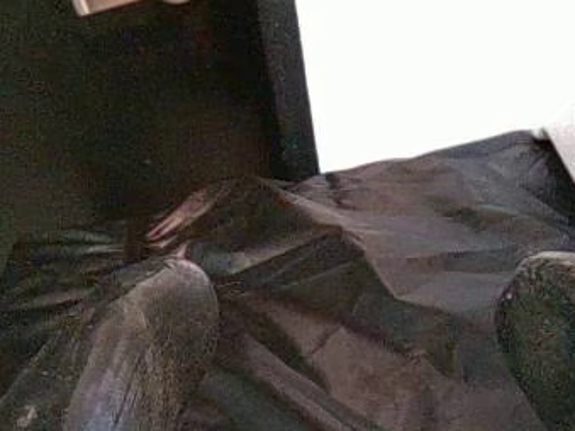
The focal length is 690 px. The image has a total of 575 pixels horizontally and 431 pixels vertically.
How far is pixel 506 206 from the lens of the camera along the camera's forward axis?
0.494 m

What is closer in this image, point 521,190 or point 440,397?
point 440,397

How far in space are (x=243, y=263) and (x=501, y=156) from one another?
245 millimetres

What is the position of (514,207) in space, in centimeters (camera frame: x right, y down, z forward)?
(16.6, -0.5, 49.1)

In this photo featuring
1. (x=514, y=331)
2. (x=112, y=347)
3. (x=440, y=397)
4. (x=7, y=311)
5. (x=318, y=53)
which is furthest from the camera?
(x=318, y=53)

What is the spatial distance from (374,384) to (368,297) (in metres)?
0.071

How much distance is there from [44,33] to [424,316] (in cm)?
48.1

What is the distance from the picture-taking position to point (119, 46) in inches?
27.04

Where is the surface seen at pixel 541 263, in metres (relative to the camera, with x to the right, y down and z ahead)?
(0.036, 0.007, 0.094)

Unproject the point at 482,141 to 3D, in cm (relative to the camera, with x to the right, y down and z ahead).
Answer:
(17.3, -6.5, 60.1)

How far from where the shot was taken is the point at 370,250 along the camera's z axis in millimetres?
456

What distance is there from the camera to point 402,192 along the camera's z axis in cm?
52.5

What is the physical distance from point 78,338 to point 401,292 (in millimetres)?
357

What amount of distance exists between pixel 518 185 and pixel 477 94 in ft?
0.549

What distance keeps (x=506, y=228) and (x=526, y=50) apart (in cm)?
24.7

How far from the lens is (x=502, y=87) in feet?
2.153

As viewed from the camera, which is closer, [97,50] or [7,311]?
[7,311]

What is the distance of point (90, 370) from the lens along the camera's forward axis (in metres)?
0.068

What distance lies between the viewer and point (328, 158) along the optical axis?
2.194 feet

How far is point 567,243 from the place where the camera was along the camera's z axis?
1.458ft

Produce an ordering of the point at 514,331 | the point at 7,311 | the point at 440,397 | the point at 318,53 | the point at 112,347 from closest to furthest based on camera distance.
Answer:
the point at 112,347, the point at 514,331, the point at 440,397, the point at 7,311, the point at 318,53

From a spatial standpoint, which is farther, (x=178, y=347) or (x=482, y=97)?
(x=482, y=97)

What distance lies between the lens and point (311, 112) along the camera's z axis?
0.653 metres
